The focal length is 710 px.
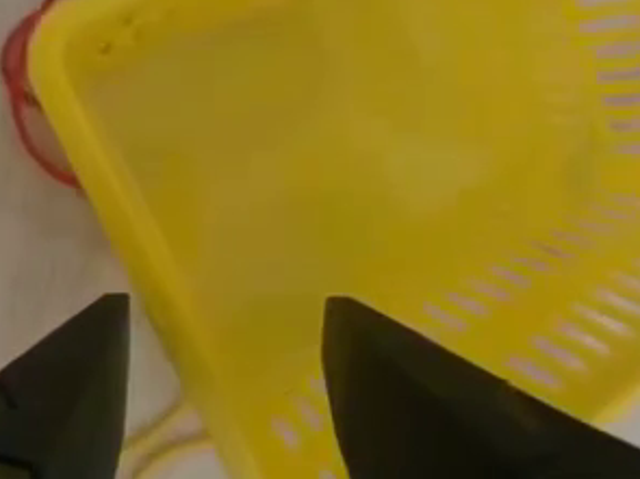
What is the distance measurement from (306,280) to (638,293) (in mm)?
72

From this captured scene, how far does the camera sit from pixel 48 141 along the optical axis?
14.2 cm

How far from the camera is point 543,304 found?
0.174 m

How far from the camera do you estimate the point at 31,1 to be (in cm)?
13.5

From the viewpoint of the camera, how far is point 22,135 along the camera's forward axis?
139mm

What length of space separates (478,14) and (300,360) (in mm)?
93

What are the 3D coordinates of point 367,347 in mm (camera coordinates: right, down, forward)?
(5, 14, 93)

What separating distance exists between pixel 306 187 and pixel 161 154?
35mm

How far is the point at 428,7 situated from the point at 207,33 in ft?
0.181

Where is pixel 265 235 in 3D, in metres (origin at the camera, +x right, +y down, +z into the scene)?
(-0.013, -0.001, 0.160)

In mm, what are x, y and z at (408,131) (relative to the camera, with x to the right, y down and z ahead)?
(20, -26, 173)

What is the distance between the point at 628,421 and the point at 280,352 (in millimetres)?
132

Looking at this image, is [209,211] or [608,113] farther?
[608,113]

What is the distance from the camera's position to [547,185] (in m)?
0.195

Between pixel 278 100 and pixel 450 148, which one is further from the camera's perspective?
pixel 450 148

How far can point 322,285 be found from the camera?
169 mm

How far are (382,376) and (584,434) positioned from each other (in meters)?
0.024

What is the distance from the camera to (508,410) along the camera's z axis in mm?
76

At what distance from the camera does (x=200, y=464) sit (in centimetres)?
17.5

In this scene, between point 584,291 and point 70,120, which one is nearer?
point 70,120

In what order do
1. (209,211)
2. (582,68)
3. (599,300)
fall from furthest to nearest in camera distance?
(582,68), (599,300), (209,211)

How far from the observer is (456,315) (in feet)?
0.575

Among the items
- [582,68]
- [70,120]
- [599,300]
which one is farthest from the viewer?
[582,68]
